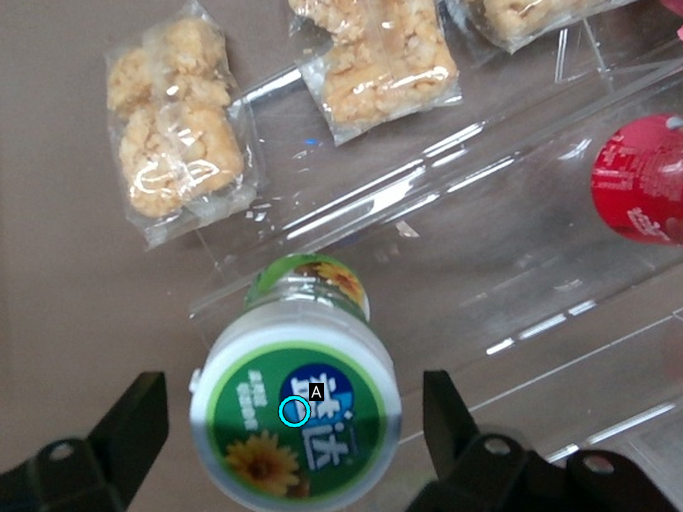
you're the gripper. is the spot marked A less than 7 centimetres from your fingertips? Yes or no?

Yes

